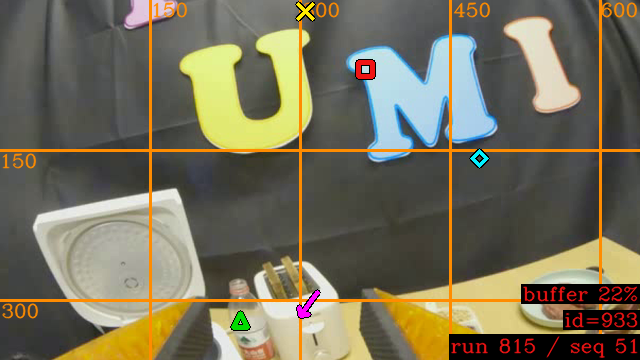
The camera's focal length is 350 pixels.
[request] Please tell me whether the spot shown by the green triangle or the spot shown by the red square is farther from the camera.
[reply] The spot shown by the red square, it's more distant.
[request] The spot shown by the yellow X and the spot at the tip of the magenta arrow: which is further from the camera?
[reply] Farther: the spot shown by the yellow X
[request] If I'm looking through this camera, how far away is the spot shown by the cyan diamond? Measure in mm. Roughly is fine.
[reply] Somewhere near 882mm.
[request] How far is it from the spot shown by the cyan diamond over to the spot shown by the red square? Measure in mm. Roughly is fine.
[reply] 424mm or so.
